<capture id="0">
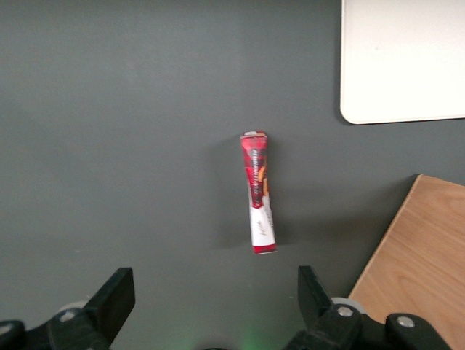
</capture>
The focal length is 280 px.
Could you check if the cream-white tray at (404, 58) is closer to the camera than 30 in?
yes
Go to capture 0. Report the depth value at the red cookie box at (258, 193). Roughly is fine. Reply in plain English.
The camera sees the red cookie box at (258, 193) at a depth of 19 in.
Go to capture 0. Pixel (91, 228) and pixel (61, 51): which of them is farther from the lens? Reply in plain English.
Depth comparison of pixel (91, 228) and pixel (61, 51): the farther is pixel (91, 228).
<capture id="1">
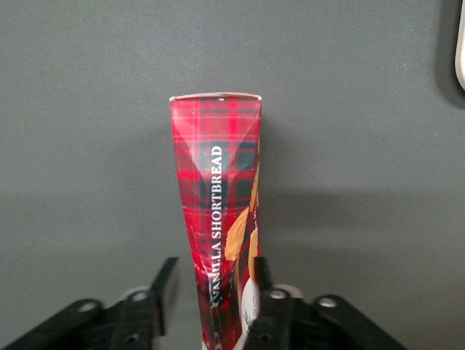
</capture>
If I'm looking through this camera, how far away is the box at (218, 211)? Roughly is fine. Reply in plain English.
The z-distance from the camera to the box at (218, 211) is 5 in.
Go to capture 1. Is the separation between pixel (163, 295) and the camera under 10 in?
yes
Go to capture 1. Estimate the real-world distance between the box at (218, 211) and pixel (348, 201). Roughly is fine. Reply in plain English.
Going straight from the box at (218, 211) to pixel (348, 201) covers 6 in.
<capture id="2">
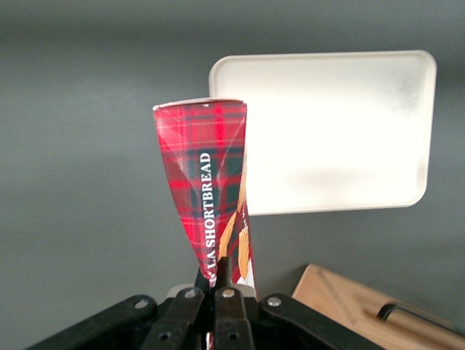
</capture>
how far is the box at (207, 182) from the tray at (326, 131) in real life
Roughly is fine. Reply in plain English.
The tray at (326, 131) and the box at (207, 182) are 16 in apart.
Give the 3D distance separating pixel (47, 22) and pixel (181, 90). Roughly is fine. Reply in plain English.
Between pixel (47, 22) and pixel (181, 90), the distance is 9 in.
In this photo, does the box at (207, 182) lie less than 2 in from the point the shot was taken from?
no
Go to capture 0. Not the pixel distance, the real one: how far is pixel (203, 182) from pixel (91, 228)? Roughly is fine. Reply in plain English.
The straight-line distance between pixel (203, 182) and pixel (91, 228) is 11 in.
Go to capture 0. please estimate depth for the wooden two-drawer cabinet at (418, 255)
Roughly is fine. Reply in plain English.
Relative to the camera, the wooden two-drawer cabinet at (418, 255) sits at a depth of 19 in.
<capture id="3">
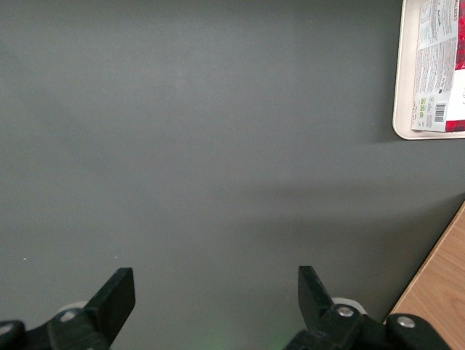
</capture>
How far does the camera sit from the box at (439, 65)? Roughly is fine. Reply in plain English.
The scene depth at the box at (439, 65) is 18 in.
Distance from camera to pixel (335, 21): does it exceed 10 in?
yes
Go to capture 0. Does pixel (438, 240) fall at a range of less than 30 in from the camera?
yes
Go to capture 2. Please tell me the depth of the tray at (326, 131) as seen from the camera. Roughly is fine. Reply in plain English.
The tray at (326, 131) lies at roughly 19 in from the camera.
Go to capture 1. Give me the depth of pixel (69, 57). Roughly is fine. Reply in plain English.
Pixel (69, 57) is at a depth of 9 in.
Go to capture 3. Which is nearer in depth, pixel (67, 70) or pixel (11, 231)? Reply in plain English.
Of pixel (67, 70) and pixel (11, 231), the lower depth value goes to pixel (67, 70).
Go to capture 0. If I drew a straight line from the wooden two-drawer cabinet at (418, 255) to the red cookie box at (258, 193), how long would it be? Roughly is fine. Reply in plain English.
Between the wooden two-drawer cabinet at (418, 255) and the red cookie box at (258, 193), the distance is 12 in.
